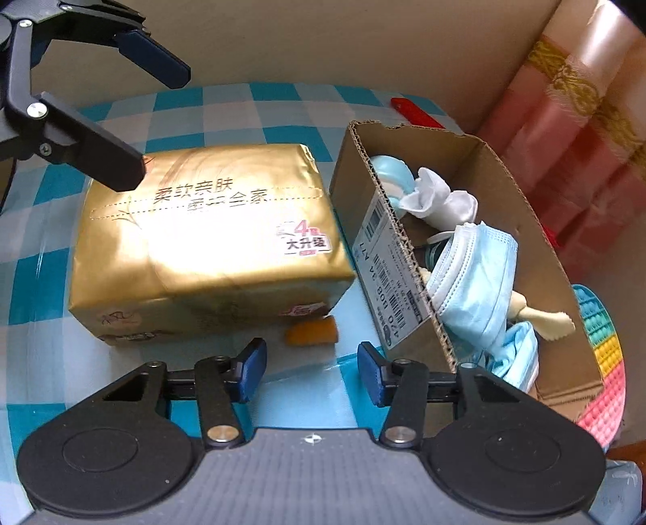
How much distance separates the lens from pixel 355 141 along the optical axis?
17.3cm

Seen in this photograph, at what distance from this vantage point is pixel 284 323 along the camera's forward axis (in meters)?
0.174

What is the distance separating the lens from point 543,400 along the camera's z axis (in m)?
0.172

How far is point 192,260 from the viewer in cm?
12.0

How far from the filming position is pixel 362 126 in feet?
0.595

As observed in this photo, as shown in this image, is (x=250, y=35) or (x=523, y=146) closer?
(x=250, y=35)

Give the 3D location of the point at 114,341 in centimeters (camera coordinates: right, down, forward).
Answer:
(-11.0, 3.5, 13.6)

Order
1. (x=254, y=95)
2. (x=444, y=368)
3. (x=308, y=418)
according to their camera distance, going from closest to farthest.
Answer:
1. (x=444, y=368)
2. (x=308, y=418)
3. (x=254, y=95)

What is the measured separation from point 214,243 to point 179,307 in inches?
1.27

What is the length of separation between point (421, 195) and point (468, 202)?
0.172ft

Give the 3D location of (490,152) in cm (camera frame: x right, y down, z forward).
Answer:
(15.3, -10.9, 21.2)

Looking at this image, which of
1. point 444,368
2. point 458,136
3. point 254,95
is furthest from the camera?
point 254,95

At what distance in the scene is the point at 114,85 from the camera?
9.43 inches

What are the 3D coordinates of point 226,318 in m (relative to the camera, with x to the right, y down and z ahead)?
(-0.044, 0.020, 0.144)

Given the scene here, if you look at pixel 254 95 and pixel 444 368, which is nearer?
pixel 444 368

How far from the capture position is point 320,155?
0.263 m

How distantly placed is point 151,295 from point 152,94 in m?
0.305

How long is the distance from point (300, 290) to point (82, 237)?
0.364ft

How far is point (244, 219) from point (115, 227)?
0.209 ft

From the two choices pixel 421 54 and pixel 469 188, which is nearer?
pixel 469 188

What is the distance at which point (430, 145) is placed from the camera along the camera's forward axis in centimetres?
21.0

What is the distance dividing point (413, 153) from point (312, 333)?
15.9cm

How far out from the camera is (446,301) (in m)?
0.153
